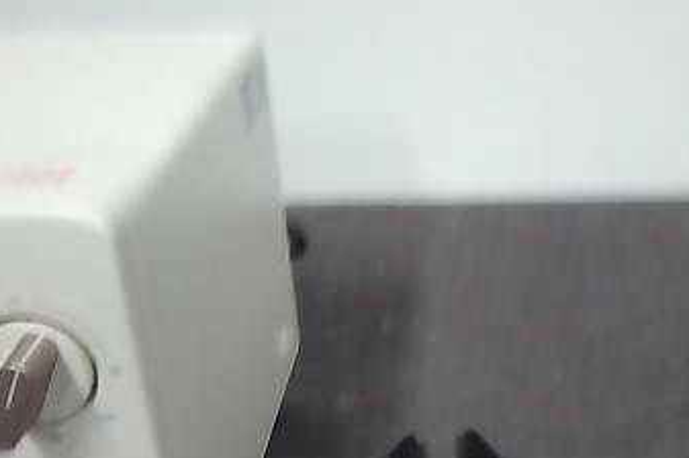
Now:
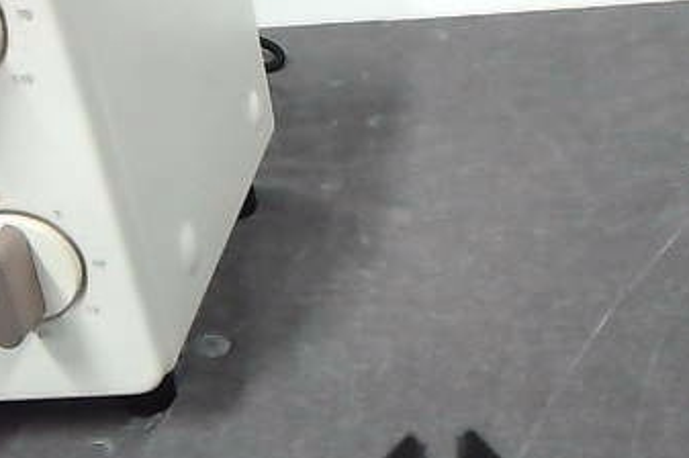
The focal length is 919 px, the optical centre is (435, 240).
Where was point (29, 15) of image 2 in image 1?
[118, 370]
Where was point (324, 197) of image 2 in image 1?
[339, 414]
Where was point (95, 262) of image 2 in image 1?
out of view
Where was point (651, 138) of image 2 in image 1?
[642, 362]
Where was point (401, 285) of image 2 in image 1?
out of view
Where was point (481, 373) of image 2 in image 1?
out of view
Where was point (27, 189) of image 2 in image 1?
out of view
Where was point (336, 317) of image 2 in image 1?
out of view
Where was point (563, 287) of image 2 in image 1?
out of view
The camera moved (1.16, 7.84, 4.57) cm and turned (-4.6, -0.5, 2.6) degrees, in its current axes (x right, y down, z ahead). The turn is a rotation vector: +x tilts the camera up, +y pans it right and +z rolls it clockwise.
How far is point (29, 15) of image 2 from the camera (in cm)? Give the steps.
Match in image 1: (118, 370)
Lens distortion: small
Corrected for the turn = (118, 370) rotated by (4.6, 0.5, -2.6) degrees = (134, 309)
Disparity in y = 309 - 15 = 294 px
Pixels from centre = 309 - 240 = 69 px
Depth = (focal length * move down - pixels from centre * move ahead) / disparity = (919 * 7.84 - 69 * 4.57) / 294 = (7204.96 - 315.33) / 294 = 6889.63 / 294 = 23.4 cm
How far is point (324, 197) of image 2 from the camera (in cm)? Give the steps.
Match in image 1: (339, 414)
Lens distortion: small
Corrected for the turn = (339, 414) rotated by (4.6, 0.5, -2.6) degrees = (354, 342)
Disparity in y = 342 - 197 = 145 px
Pixels from centre = 342 - 240 = 102 px
Depth = (focal length * move down - pixels from centre * move ahead) / disparity = (919 * 7.84 - 102 * 4.57) / 145 = (7204.96 - 466.14) / 145 = 6738.82 / 145 = 46.5 cm
